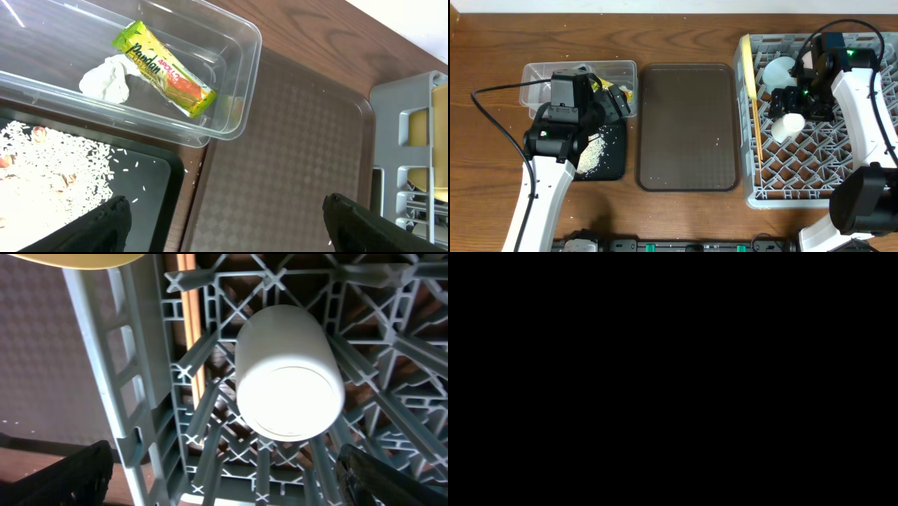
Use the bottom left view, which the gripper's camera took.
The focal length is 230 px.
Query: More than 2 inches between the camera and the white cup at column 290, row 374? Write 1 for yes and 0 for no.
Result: 1
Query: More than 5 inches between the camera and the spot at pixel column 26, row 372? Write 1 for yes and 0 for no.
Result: 1
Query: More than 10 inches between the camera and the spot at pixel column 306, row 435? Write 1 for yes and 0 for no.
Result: 0
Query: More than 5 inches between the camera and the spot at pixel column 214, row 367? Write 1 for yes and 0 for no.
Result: 1
